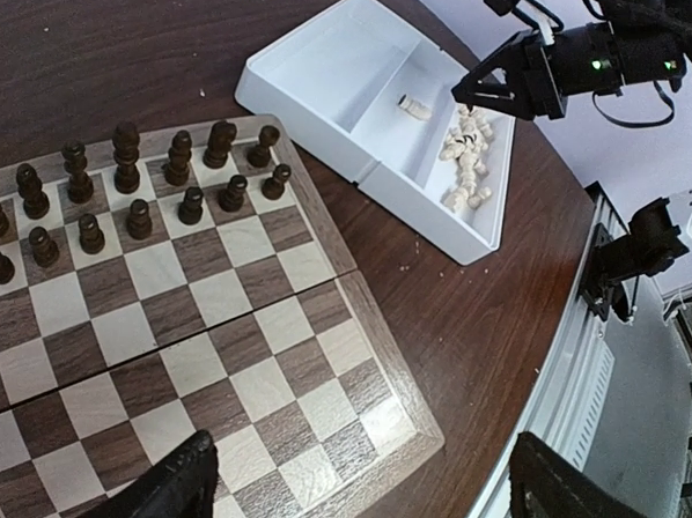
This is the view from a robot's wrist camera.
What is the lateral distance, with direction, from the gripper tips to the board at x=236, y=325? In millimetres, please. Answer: left 75 millimetres
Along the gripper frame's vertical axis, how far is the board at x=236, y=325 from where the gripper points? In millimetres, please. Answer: down 39 millimetres
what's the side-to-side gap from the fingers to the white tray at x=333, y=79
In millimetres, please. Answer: left 34 millimetres
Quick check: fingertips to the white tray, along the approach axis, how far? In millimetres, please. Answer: 362 millimetres
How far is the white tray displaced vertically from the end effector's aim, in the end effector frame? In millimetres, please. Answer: up 99 millimetres
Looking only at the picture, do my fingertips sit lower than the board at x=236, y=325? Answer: yes
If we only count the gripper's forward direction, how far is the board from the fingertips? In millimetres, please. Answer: 116 millimetres
